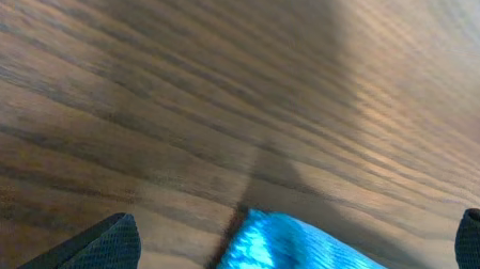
Q: For a straight-on approach to the blue cloth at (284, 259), what lateral and vertical repositioning does the gripper need first?
(A) left 0.2 centimetres, up 3.7 centimetres (B) left 0.2 centimetres, down 3.7 centimetres
A: (B) left 0.2 centimetres, down 3.7 centimetres
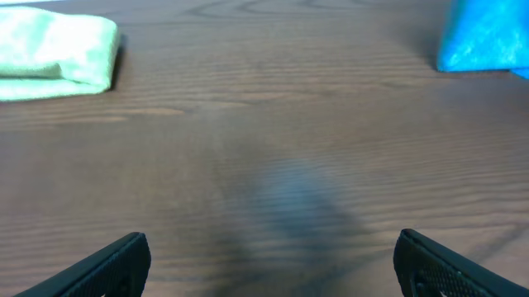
Q: For a straight-on approach to the cloth at (58, 46), what lateral and vertical repositioning does the gripper need first?
(A) left 25.1 centimetres, down 4.2 centimetres (B) right 25.1 centimetres, down 4.2 centimetres (C) right 25.1 centimetres, up 4.2 centimetres (D) left 25.1 centimetres, up 4.2 centimetres
A: (D) left 25.1 centimetres, up 4.2 centimetres
